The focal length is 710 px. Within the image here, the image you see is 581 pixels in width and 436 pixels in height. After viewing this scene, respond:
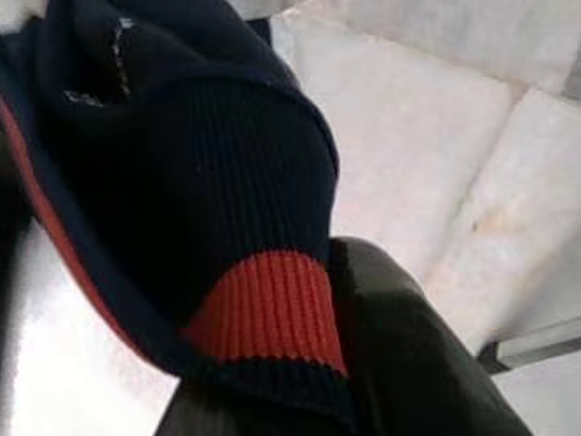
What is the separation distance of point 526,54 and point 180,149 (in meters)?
0.706

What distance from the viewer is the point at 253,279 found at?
6.7 cm

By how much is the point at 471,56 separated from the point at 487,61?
18mm

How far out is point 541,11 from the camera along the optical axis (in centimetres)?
73.0

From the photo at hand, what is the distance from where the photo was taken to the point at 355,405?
0.062 metres

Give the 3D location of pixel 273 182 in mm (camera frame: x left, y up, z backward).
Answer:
(2, 4, -77)

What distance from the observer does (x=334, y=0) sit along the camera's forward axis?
65.5cm

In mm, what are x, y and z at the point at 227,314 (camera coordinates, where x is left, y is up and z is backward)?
(6, -9, -65)

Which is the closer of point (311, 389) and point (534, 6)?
point (311, 389)

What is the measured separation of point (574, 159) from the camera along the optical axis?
0.762 m

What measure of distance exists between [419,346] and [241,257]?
1.8cm

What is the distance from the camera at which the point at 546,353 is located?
26.98 inches

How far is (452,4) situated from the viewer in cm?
69.7

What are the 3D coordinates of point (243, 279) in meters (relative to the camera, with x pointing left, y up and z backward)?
(0.005, -0.006, -0.067)

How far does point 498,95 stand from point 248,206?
69.1 cm

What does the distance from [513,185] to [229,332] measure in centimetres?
71.5

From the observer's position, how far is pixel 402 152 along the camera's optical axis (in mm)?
696

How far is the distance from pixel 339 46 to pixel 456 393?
2.045 ft

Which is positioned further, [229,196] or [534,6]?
[534,6]

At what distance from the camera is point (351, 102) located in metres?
0.673

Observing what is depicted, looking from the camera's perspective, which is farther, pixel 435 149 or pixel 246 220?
pixel 435 149
